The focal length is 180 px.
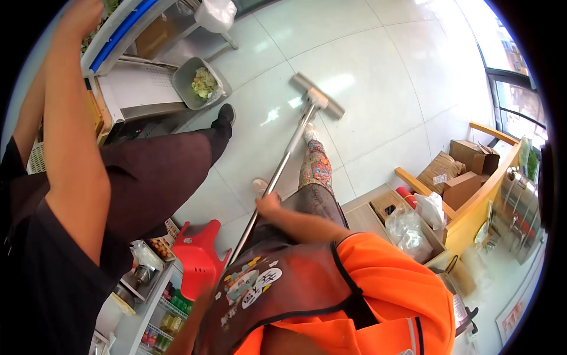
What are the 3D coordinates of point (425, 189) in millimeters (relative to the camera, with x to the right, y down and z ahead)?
(888, 20, 808)

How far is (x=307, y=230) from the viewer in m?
0.37

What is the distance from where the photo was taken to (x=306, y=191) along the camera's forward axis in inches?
26.09

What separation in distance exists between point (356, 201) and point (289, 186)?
53.7 cm

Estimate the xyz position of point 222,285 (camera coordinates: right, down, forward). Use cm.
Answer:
(-10.4, 19.1, 30.3)

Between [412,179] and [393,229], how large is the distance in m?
0.42

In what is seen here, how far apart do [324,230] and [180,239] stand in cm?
123.3

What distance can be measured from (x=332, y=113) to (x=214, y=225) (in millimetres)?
1169

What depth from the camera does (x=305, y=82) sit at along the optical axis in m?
0.92

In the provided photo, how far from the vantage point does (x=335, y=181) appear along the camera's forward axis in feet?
3.96

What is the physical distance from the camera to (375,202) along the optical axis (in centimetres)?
108.7

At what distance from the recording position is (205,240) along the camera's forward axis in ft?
3.99

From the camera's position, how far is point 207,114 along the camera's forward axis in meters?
1.03

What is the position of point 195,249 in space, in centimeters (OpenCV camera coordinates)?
(-59.2, 46.6, 118.9)

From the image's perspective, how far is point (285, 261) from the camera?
260 mm

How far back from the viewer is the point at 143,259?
106.4 cm
